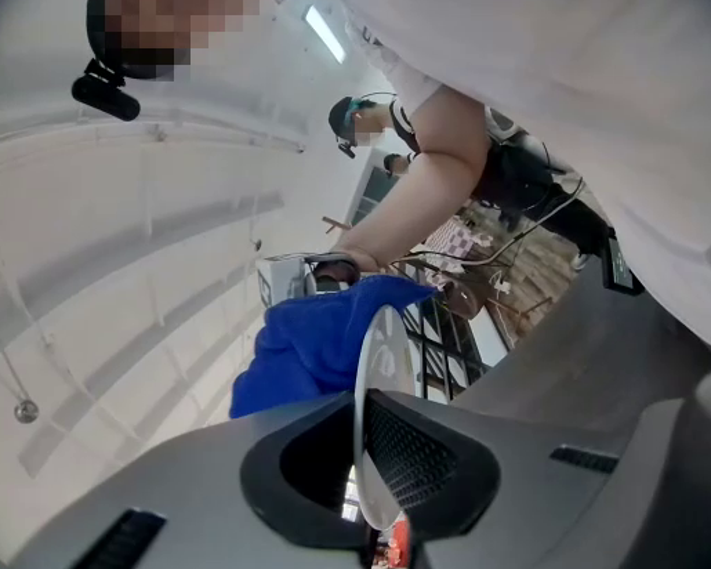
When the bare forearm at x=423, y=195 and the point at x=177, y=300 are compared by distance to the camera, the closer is the bare forearm at x=423, y=195.
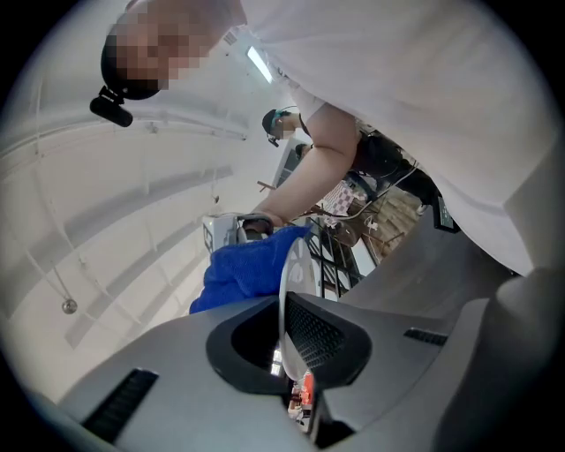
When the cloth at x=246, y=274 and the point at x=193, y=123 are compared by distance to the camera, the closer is the cloth at x=246, y=274.
